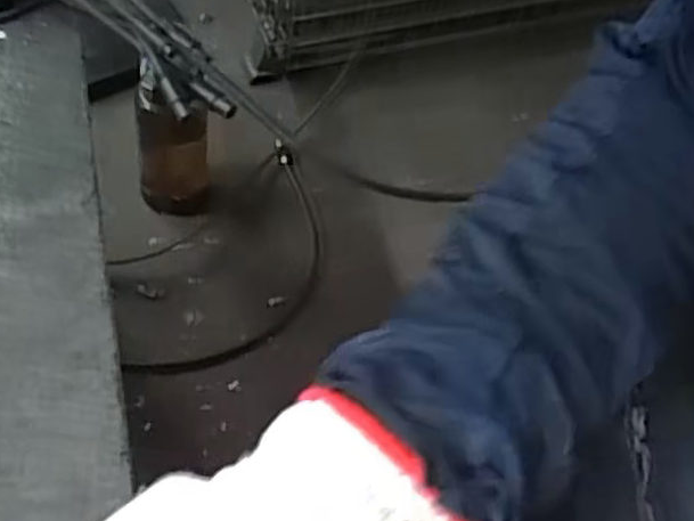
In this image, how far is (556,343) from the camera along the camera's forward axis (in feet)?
0.89

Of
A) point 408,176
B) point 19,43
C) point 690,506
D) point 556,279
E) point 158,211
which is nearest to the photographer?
point 556,279

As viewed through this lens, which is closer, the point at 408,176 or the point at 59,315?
the point at 59,315

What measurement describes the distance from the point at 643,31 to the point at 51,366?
0.26 m

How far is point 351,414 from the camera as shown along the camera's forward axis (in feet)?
0.78

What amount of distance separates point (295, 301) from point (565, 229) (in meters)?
0.99

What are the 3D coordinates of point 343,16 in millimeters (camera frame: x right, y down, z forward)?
(-10, -429, 1441)

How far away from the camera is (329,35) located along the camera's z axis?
1.46 metres

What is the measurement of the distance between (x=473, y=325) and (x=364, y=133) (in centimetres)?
132.6

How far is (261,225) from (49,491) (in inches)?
41.24

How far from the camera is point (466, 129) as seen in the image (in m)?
1.62

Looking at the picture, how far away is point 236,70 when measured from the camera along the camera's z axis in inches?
69.72

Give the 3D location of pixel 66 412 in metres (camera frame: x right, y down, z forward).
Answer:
(-0.114, 0.063, 0.319)

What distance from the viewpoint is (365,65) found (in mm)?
1530

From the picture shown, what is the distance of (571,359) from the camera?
0.899 ft

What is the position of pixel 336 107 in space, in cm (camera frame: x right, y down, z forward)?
(-2.4, -28.4, 152.5)

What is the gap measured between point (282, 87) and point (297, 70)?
0.04 meters

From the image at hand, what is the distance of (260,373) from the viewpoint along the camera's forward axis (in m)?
1.19

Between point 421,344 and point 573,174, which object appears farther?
point 573,174

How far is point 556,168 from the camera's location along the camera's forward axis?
30.4 cm

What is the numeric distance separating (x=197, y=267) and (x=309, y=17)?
49.4 centimetres

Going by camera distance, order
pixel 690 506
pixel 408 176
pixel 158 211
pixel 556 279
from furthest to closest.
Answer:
pixel 408 176 > pixel 158 211 > pixel 690 506 > pixel 556 279

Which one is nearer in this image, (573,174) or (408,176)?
(573,174)
